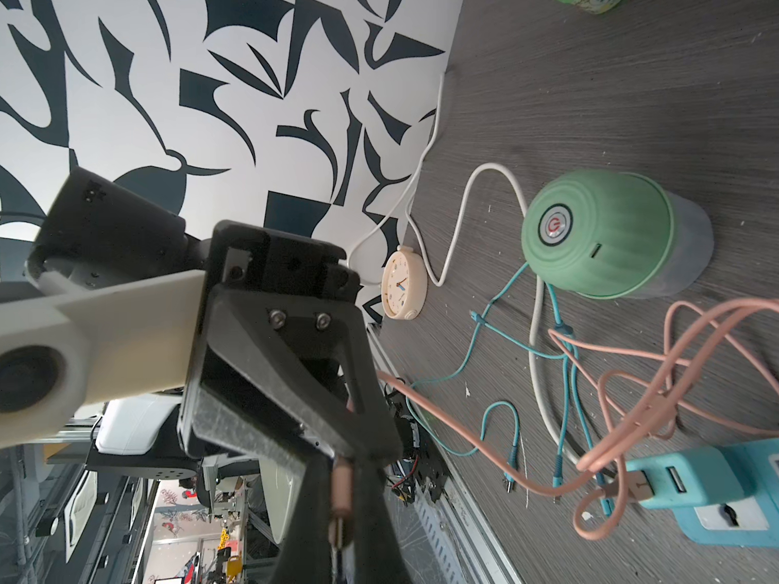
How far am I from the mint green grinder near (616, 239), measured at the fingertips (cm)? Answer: about 21.8 cm
